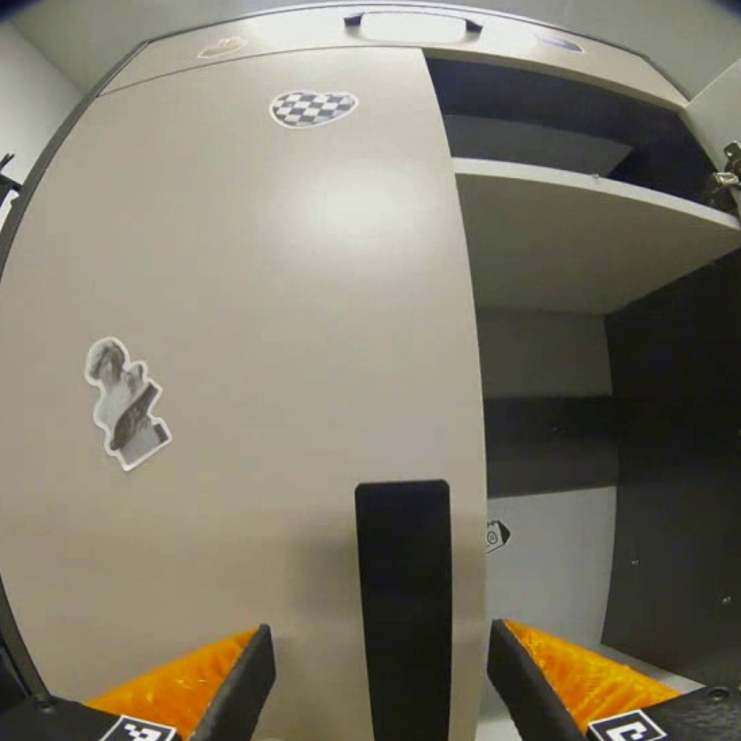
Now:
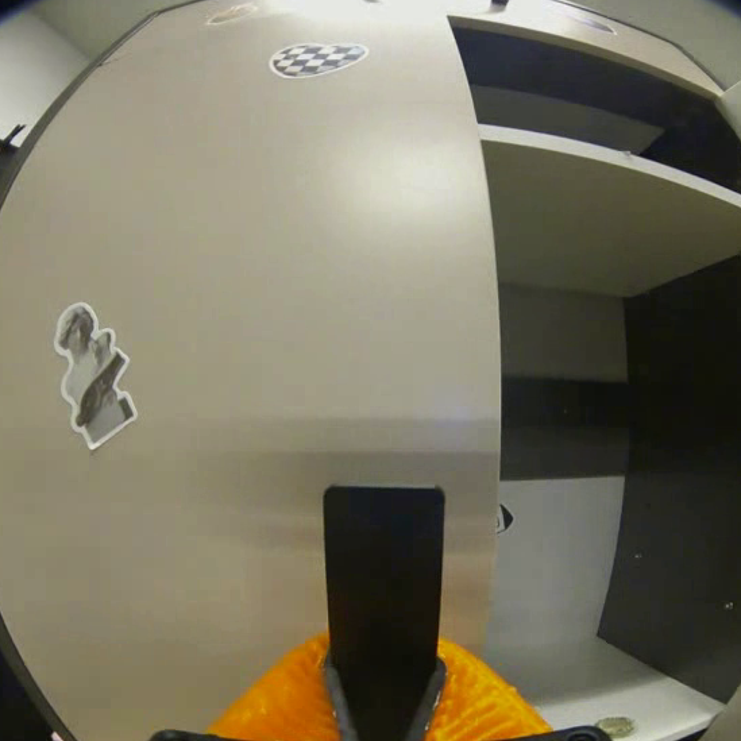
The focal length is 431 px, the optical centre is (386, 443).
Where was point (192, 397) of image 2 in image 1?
[219, 421]
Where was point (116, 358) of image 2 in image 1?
[149, 388]
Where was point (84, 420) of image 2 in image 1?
[118, 444]
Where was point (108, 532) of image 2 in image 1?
[141, 547]
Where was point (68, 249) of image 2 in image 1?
[92, 286]
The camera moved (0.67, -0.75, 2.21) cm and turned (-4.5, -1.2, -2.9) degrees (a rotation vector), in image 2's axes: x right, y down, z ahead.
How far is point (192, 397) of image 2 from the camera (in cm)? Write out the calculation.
Match in image 1: (219, 421)
Lens distortion: too large to triangulate
Depth ~ 14.4 cm
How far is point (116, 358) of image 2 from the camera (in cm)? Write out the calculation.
Match in image 1: (149, 388)
Lens distortion: too large to triangulate
Depth ~ 14.0 cm
